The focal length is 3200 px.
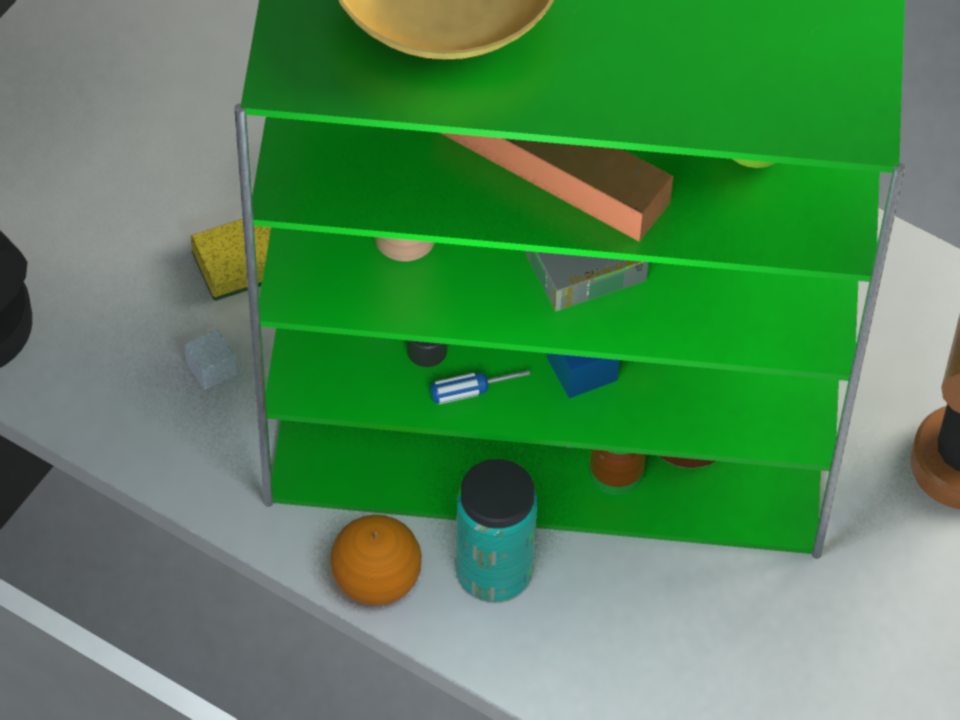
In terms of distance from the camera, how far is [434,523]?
117.25 inches

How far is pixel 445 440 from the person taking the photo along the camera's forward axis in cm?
301.8

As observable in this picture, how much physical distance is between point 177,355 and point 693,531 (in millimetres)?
527

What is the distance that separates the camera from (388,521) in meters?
2.90

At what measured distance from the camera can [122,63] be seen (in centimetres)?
326.9

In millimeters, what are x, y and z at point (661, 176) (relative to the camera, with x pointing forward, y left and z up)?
(2592, -147, 149)

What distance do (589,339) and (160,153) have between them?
661 mm

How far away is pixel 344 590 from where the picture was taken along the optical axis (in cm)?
289.7

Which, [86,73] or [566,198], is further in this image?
[86,73]

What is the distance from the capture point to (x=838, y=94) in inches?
98.52

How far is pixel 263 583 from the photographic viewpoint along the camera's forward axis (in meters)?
2.96

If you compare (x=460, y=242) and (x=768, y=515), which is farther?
(x=768, y=515)

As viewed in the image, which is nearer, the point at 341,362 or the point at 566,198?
the point at 566,198

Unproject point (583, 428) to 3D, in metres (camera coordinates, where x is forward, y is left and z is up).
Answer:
(2.854, -0.092, -0.061)

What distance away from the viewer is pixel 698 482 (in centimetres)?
299.8

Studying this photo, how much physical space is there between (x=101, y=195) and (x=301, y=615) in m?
0.85

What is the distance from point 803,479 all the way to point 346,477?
42.9 centimetres
